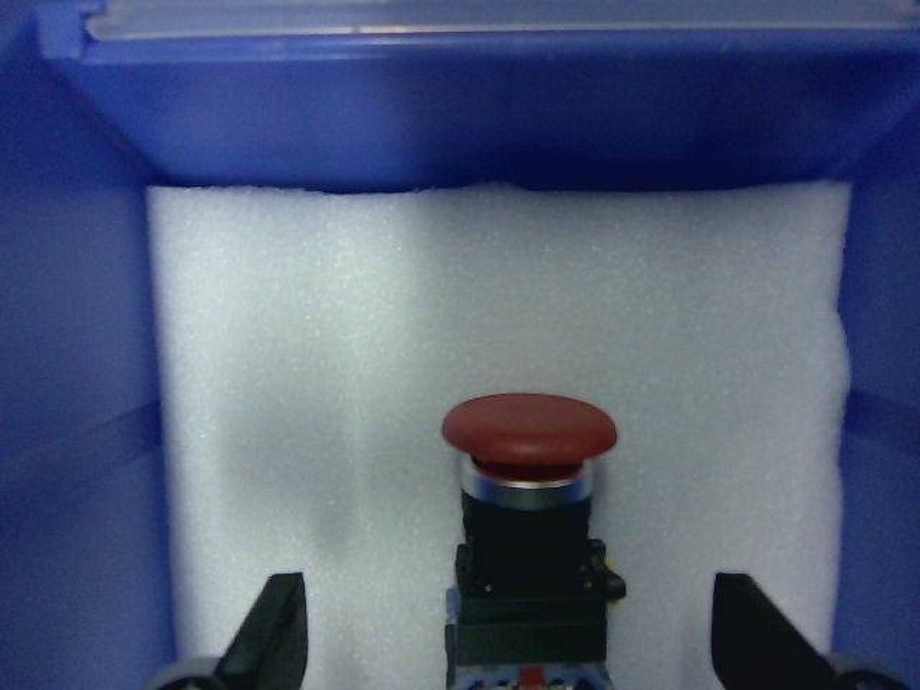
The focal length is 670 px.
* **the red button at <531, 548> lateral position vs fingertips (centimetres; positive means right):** 0.2
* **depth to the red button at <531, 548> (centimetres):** 14.3
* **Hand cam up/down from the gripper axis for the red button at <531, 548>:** up
